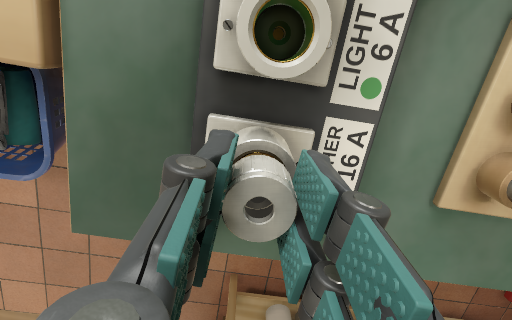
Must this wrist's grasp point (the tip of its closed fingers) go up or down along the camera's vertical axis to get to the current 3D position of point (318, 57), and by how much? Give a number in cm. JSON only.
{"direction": "up", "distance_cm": 6.8}

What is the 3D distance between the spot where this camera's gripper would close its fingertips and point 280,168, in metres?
0.020

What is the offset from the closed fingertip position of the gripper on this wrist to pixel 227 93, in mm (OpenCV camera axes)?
(-19, -61, 50)

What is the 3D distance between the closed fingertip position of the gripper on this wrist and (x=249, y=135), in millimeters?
45

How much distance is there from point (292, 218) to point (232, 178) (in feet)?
0.103

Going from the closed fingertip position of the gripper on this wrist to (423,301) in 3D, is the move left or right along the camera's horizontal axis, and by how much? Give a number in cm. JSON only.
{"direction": "right", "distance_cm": 3.0}

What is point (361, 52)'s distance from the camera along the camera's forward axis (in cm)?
17.0

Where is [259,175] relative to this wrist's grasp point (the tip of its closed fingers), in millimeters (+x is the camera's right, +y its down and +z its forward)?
(0, -14, -9)

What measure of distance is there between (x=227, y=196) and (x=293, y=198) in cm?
2.8

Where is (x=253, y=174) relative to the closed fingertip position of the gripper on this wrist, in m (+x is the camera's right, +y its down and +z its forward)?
(-0.002, -0.014, -0.008)

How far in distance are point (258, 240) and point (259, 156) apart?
0.129ft

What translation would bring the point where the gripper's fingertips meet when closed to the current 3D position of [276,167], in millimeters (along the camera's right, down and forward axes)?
(8, -17, 2)

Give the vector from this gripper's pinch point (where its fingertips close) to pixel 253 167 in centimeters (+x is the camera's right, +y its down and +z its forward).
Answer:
(-0.3, -1.7, -0.3)

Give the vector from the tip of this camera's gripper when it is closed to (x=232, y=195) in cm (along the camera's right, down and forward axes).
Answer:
(-1.1, -0.5, -0.7)

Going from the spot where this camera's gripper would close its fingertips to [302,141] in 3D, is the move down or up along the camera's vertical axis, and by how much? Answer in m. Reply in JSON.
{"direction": "up", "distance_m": 0.032}

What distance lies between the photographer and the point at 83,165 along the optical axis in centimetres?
21.5

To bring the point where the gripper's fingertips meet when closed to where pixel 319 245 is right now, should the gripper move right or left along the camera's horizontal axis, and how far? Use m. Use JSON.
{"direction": "right", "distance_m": 0.025}

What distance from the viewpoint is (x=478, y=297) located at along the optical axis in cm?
138.3

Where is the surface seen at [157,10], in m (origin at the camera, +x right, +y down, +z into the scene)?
(-0.062, -0.094, 0.180)

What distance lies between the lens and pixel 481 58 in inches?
7.61
